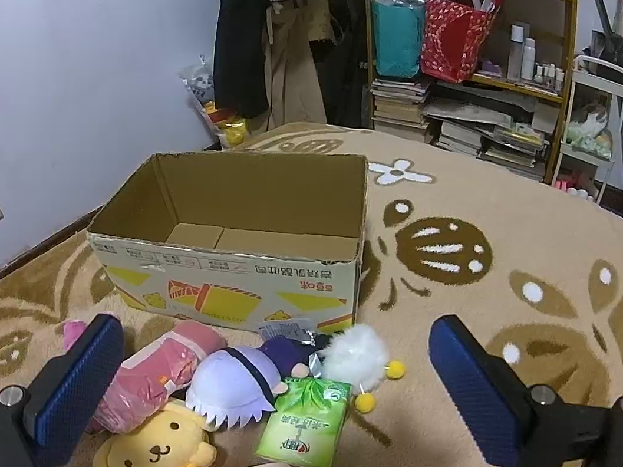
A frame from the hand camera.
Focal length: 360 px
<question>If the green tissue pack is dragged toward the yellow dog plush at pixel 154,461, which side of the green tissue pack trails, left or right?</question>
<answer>Right.</answer>
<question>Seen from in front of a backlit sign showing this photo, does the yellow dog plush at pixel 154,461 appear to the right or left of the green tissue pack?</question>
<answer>Left.</answer>
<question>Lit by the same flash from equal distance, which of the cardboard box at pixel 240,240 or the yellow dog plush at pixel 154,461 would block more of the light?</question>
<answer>The cardboard box.</answer>
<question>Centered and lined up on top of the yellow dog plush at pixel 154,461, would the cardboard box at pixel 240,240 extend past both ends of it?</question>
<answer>Yes.</answer>
